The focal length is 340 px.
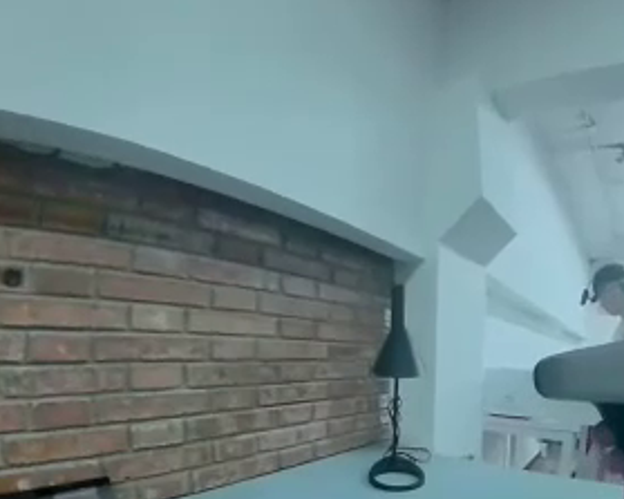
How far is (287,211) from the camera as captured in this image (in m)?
0.891

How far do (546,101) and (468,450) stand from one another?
147.9 centimetres

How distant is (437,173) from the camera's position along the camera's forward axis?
119.7 cm

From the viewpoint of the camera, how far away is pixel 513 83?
1.180m

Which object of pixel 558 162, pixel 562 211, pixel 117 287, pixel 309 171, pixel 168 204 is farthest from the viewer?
pixel 562 211

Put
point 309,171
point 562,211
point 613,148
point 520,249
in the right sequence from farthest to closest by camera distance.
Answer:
point 562,211, point 613,148, point 520,249, point 309,171

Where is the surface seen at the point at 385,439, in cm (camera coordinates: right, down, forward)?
(23.5, 66.8, 105.7)

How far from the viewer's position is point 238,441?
0.745m

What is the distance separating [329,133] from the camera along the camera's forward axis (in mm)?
951

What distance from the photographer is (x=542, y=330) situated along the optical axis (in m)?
2.655

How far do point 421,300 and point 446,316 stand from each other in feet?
0.342

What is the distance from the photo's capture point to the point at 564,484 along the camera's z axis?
517 mm

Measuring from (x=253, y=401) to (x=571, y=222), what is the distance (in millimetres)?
4282

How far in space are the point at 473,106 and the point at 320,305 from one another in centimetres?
90.3

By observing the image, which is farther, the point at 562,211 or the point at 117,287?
the point at 562,211

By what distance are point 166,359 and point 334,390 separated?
494mm

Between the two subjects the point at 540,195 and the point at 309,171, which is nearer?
the point at 309,171

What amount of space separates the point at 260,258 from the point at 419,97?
2.924ft

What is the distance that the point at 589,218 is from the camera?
355.6cm

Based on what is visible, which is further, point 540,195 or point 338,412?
point 540,195

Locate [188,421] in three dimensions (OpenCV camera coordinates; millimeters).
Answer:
(-287, 348, 692)

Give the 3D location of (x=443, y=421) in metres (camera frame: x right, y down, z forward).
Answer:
(0.429, 0.572, 0.978)

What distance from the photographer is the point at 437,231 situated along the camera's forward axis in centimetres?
113.8
